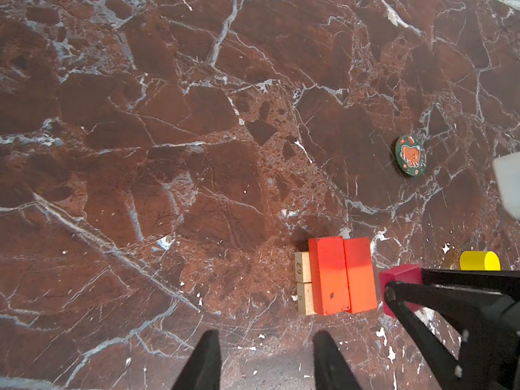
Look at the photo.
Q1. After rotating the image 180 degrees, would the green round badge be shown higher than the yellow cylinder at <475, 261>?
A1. no

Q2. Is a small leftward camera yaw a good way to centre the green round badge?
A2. no

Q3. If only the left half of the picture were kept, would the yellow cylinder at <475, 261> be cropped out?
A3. yes

